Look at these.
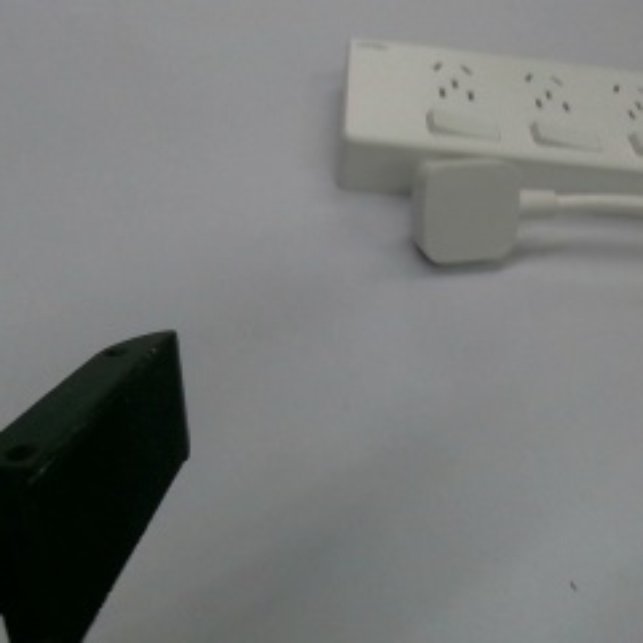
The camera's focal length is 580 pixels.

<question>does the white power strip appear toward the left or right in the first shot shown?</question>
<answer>right</answer>
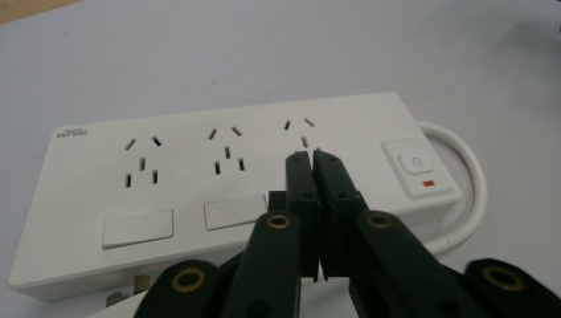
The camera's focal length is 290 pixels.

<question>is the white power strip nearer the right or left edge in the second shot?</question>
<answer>left</answer>
